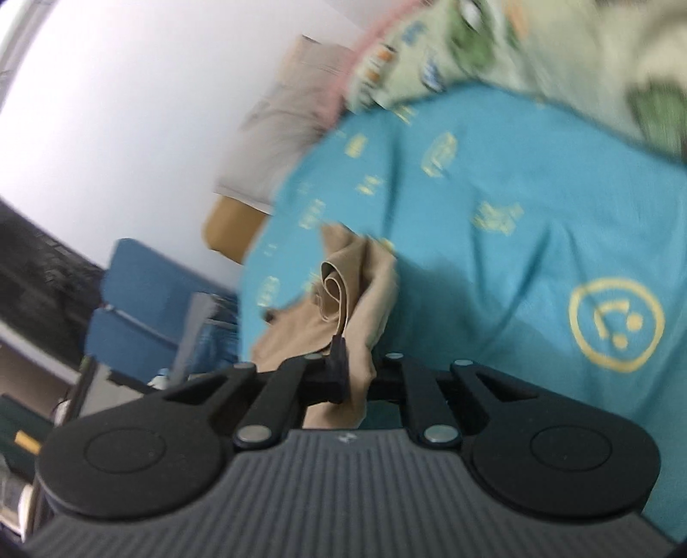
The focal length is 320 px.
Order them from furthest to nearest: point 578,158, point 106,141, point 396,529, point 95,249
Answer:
point 95,249, point 106,141, point 578,158, point 396,529

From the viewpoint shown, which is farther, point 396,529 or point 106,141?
point 106,141

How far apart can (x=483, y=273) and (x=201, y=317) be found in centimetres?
112.6

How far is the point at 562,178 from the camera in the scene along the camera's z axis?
0.248m

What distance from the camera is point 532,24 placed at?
0.635 feet

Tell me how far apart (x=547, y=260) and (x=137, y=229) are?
1.495 metres

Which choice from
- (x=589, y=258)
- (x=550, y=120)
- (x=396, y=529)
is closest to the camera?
(x=396, y=529)

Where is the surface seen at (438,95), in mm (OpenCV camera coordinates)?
(165, -323, 524)

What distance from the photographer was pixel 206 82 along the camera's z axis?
1.035 meters

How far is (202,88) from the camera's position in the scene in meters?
1.042

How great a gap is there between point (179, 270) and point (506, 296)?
4.574 feet

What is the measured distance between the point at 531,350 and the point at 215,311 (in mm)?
1136

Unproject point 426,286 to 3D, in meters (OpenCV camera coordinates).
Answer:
(0.078, 0.019, 0.321)

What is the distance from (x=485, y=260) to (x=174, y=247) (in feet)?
4.480

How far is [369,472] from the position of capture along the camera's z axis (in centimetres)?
4.7

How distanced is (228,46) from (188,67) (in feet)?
0.602

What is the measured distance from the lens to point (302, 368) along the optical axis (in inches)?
3.63

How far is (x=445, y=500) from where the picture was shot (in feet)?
0.128

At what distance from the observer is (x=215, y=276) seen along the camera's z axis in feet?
4.571

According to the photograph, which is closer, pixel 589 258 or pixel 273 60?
pixel 589 258

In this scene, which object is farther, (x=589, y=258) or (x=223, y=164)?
(x=223, y=164)

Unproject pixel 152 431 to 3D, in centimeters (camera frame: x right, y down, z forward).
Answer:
(-4.0, 3.3, 5.0)

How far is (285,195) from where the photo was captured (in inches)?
37.64
